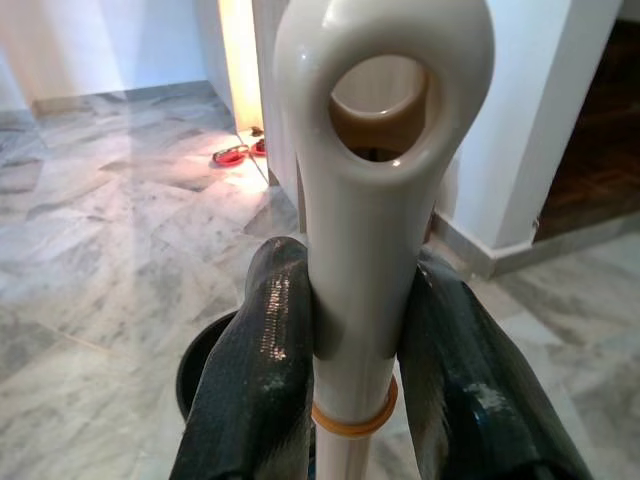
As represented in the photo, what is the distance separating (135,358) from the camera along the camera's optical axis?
0.969 meters

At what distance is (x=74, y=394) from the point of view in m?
0.899

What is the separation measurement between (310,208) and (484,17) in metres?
0.040

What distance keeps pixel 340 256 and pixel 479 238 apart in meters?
1.204

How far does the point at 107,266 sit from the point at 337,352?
134.7 centimetres

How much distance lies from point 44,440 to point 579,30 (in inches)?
54.15

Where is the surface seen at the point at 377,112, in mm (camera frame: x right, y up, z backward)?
(8, 20, -65)

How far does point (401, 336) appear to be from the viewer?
0.082 metres

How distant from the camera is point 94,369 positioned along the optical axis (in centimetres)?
94.8

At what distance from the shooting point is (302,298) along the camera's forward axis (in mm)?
75

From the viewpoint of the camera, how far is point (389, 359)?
8.7 cm

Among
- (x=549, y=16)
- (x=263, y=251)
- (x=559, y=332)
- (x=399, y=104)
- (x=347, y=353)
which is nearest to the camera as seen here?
(x=399, y=104)

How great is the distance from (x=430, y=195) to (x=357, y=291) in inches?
0.84

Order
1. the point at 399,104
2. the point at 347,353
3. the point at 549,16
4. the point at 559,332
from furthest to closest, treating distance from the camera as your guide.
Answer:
the point at 559,332 → the point at 549,16 → the point at 347,353 → the point at 399,104

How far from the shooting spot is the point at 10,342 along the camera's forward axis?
3.321ft

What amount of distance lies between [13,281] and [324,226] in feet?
4.795

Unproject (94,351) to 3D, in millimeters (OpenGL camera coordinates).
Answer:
(-559, -273, -987)

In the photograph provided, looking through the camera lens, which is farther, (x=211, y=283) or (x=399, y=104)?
(x=211, y=283)

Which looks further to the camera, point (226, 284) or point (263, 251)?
point (226, 284)

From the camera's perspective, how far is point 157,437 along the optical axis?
82.9 centimetres

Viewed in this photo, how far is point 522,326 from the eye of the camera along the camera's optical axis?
104.1 cm

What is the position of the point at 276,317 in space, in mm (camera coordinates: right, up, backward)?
(-8, -13, -69)
